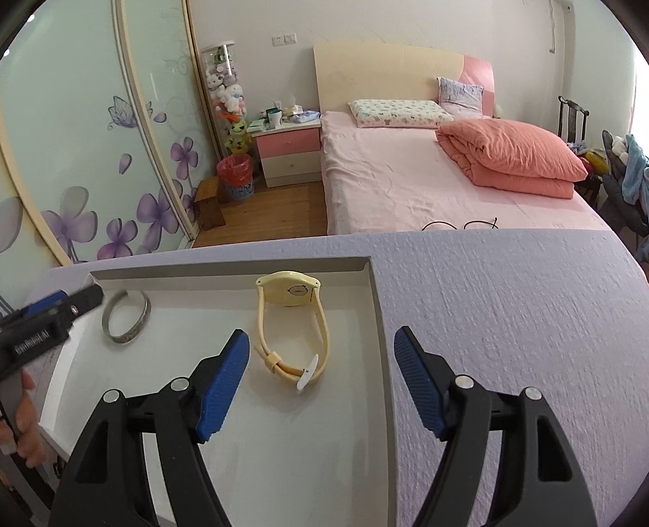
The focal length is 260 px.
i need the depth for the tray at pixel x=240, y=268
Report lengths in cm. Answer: 20.8 centimetres
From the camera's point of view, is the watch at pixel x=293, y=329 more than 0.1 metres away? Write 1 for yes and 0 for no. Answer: 1
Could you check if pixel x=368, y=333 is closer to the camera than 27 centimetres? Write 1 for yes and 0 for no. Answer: 1
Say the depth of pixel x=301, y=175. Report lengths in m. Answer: 1.783 metres
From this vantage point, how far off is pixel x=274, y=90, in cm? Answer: 159.5 centimetres
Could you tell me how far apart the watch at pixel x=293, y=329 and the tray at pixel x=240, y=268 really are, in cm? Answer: 6.8 centimetres
